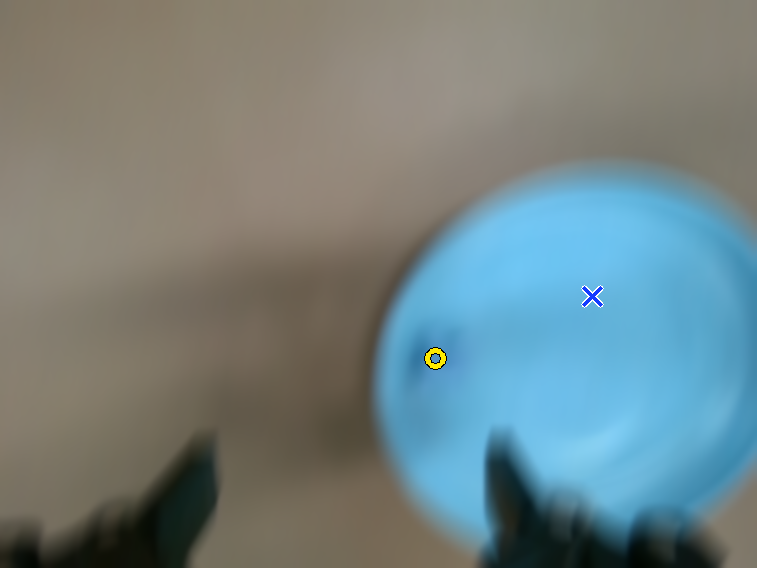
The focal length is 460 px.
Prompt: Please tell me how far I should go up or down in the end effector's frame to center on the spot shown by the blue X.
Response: 1.8 inches up in the tool frame.

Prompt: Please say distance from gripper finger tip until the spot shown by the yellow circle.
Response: approx 3.2 inches

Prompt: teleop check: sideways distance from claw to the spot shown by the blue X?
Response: Close to 4.7 inches right.

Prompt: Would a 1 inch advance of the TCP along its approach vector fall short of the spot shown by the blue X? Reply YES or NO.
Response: YES

